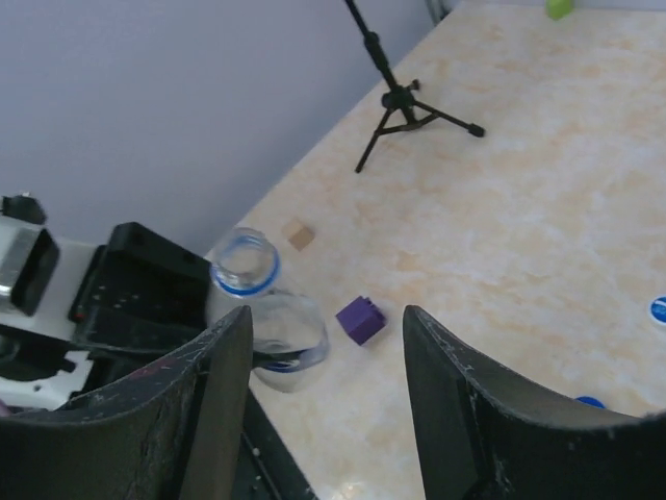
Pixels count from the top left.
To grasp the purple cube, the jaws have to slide right.
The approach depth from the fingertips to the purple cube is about 0.179 meters.
